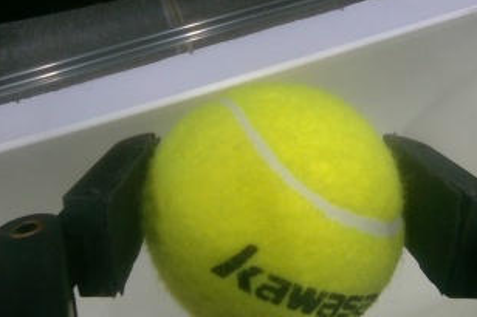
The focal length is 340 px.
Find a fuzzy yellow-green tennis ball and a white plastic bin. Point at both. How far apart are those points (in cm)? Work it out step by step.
Fuzzy yellow-green tennis ball: pixel (274, 201), depth ≈ 6.6 cm
White plastic bin: pixel (445, 68), depth ≈ 15.1 cm
Gap across the image ≈ 9.6 cm
Depth gap = 15.1 − 6.6 = 8.5 cm
Straight-line distance = √(gap across the image² + depth gap²) = √(9.6² + 8.5²) = 12.8 cm
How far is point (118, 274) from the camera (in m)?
0.07
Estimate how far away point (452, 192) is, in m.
0.07
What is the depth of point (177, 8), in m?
1.26
